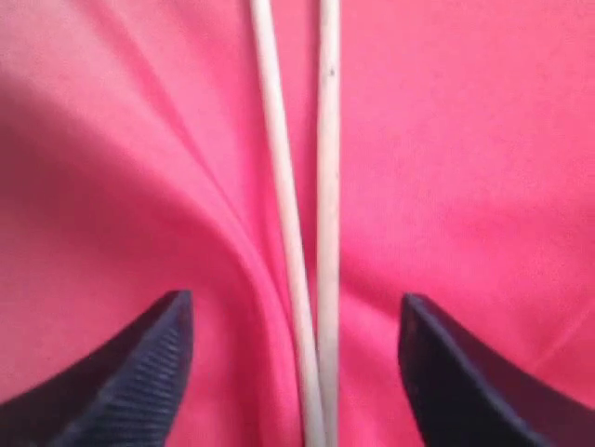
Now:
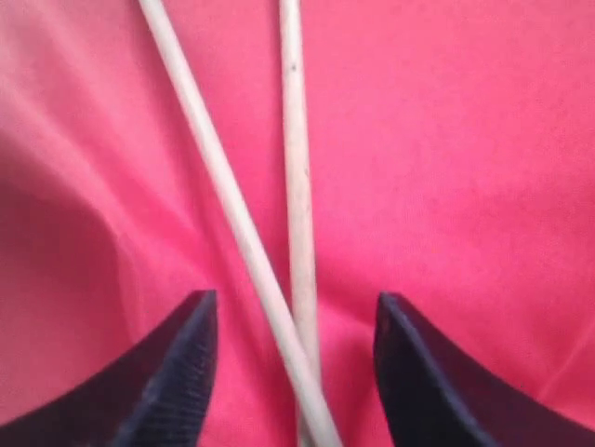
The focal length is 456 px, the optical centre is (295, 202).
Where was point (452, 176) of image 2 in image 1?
[468, 189]
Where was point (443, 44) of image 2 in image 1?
[474, 62]
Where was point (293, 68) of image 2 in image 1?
[331, 72]
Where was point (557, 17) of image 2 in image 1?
[582, 46]
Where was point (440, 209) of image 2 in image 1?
[454, 218]
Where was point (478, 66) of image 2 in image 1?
[503, 87]
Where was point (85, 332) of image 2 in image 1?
[118, 306]
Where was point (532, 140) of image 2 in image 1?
[544, 161]
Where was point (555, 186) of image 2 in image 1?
[559, 205]
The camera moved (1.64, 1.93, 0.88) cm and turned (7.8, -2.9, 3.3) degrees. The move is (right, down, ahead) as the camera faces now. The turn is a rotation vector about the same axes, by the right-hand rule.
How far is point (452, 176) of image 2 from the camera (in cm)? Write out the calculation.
Match in image 1: (468, 189)
Lens distortion: small
With the camera's turn undone = (468, 189) rotated by (-7.8, 2.9, -3.3) degrees = (496, 241)
Parallax in y = 241 - 176 = 65 px
Pixels from centre = 241 - 202 = 39 px
Depth = (focal length * move down - pixels from centre * move ahead) / parallax = (456 * 1.93 - 39 * 0.88) / 65 = (880.08 - 34.32) / 65 = 845.76 / 65 = 13.0 cm
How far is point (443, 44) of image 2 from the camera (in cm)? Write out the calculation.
Match in image 1: (474, 62)
Lens distortion: small
With the camera's turn undone = (474, 62) rotated by (-7.8, 2.9, -3.3) degrees = (488, 115)
Parallax in y = 115 - 44 = 71 px
Pixels from centre = 115 - 202 = -87 px
Depth = (focal length * move down - pixels from centre * move ahead) / parallax = (456 * 1.93 - (-87) * 0.88) / 71 = (880.08 - (-76.56)) / 71 = 956.64 / 71 = 13.5 cm
